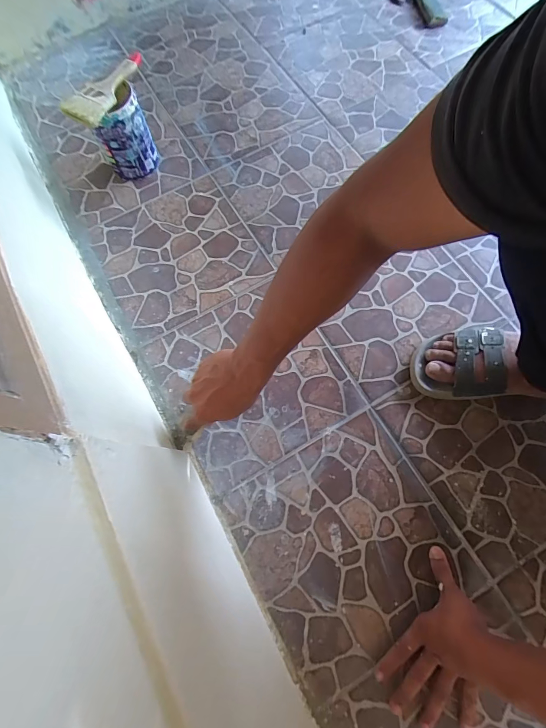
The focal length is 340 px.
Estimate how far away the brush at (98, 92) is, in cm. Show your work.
Opposite edges: (63, 112), (142, 57)
Physical size parallel to the image plane ≈ 17.5 cm
Size in the image = sqrt((142 - 63)^2 + (112 - 57)^2) = 96 px
Depth = focal length * physical size / size in the image = 340 * 17.5 / 96 = 62.0 cm
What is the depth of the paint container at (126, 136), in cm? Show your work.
Opposite edges: (118, 86), (151, 174)
Physical size parallel to the image plane ≈ 18.8 cm
Size in the image = sqrt((151 - 118)^2 + (174 - 86)^2) = 94 px
Depth = focal length * physical size / size in the image = 340 * 18.8 / 94 = 68.0 cm
